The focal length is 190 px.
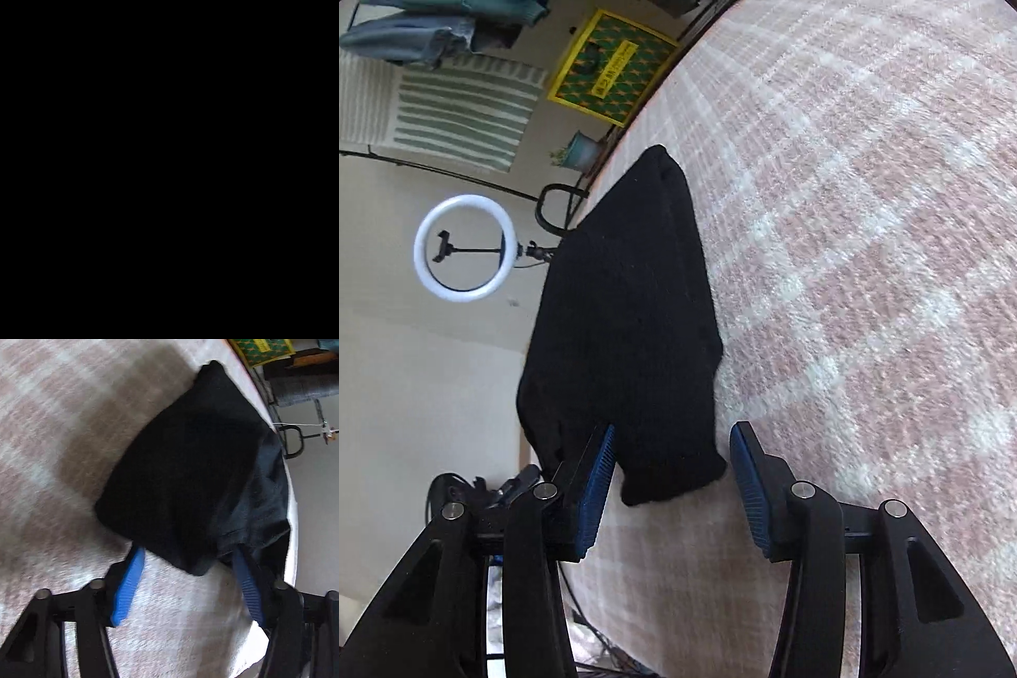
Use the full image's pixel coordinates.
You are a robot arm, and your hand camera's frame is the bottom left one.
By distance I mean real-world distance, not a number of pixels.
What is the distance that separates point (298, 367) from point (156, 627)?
1094 millimetres

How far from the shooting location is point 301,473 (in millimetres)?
1330

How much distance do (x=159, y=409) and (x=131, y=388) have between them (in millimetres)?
34

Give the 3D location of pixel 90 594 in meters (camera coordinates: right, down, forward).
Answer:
(-0.034, 0.037, 0.072)

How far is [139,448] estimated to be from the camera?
0.134 metres

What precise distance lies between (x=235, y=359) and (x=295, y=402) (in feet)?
1.899

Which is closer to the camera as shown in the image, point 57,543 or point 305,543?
point 57,543

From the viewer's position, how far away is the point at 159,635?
0.456ft

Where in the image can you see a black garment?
[193,475]

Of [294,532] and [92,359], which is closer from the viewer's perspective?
[92,359]

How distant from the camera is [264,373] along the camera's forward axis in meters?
0.782

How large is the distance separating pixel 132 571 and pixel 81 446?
83 millimetres

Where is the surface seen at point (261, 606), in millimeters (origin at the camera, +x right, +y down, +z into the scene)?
(35, 39, 63)

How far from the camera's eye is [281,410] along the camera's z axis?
122.8 cm

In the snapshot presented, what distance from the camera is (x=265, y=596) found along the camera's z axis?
0.067 metres

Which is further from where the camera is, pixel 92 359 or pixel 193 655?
pixel 193 655

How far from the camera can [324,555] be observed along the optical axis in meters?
0.934

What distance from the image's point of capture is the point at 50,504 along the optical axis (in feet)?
0.323
